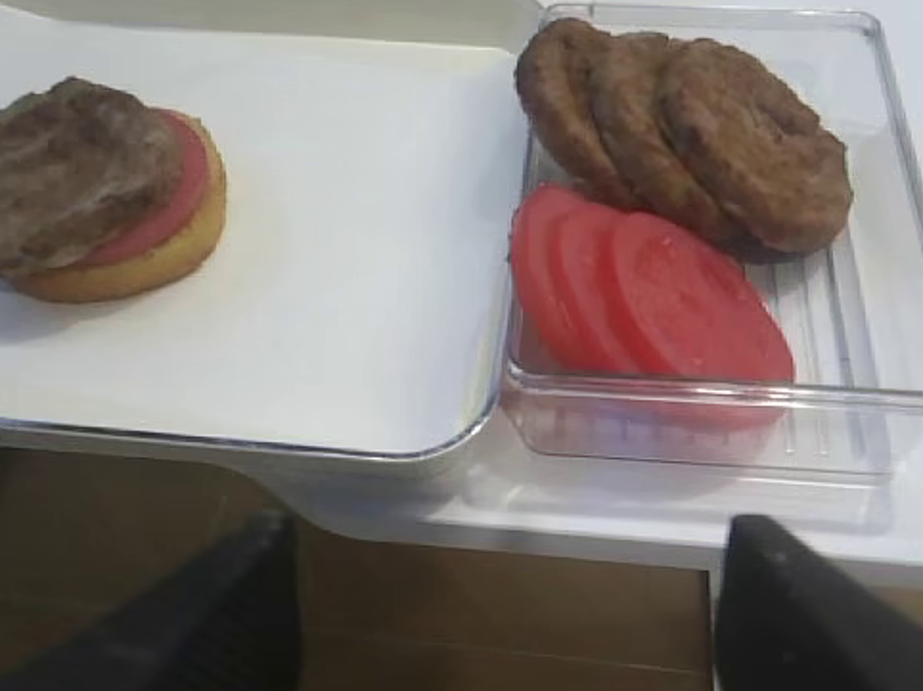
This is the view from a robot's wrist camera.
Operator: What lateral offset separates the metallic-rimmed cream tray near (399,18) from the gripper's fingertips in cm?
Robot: 5.0 cm to the left
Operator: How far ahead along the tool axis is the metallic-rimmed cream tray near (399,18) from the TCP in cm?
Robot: 36.4 cm
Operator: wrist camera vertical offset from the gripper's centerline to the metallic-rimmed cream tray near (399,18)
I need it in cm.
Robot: 6.8 cm up
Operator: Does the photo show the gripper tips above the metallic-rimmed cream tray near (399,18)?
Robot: no
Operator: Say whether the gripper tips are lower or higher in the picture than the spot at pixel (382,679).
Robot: higher
